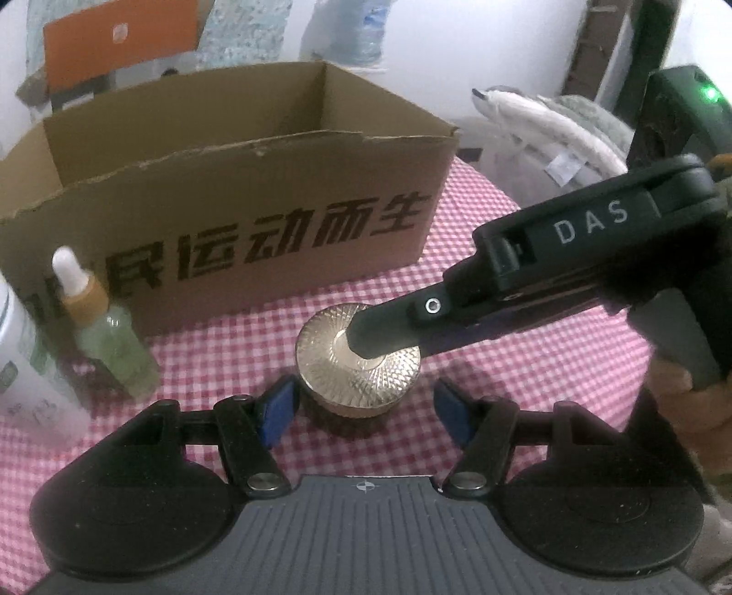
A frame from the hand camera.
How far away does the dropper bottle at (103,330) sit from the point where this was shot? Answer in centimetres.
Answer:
around 11.6 cm
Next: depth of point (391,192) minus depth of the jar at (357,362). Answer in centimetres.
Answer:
around 5.9 cm
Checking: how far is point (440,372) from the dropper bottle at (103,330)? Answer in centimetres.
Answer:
around 18.5 cm
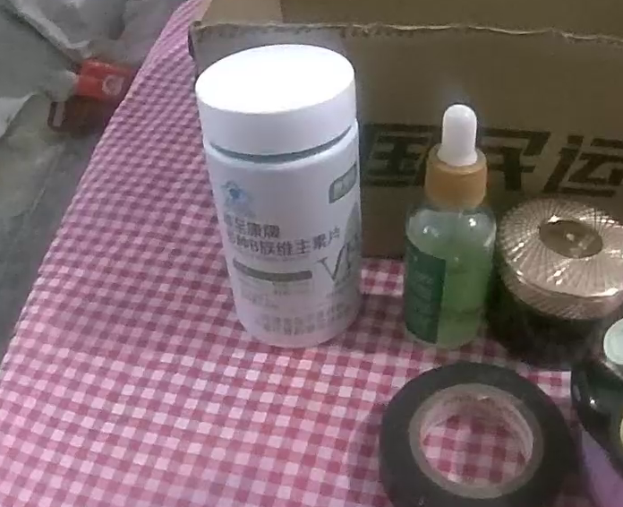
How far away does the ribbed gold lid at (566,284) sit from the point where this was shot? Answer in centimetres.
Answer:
around 22.6 cm
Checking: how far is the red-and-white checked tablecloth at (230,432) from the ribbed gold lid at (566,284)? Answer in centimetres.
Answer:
around 13.2 cm
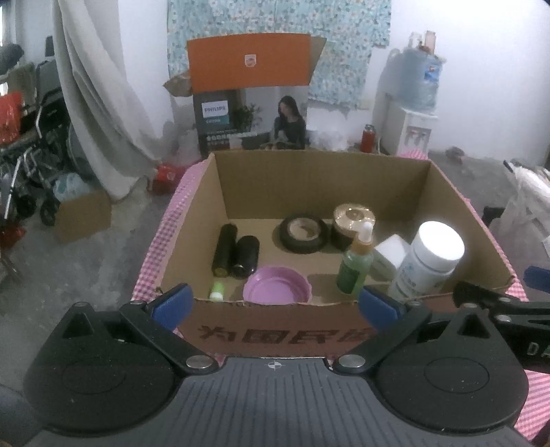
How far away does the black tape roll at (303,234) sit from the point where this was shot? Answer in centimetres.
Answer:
around 34.5 cm
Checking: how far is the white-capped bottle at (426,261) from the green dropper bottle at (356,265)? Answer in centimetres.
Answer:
around 7.5 cm
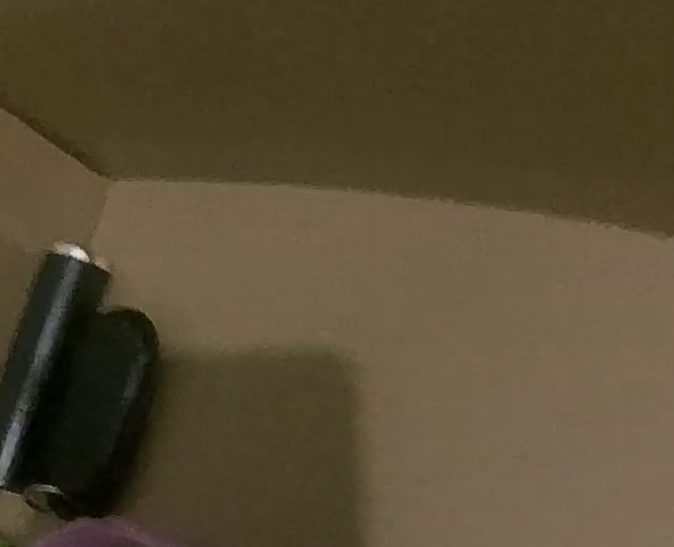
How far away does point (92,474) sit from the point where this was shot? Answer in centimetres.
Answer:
around 20.4 cm
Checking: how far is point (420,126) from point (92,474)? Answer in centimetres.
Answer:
around 12.7 cm
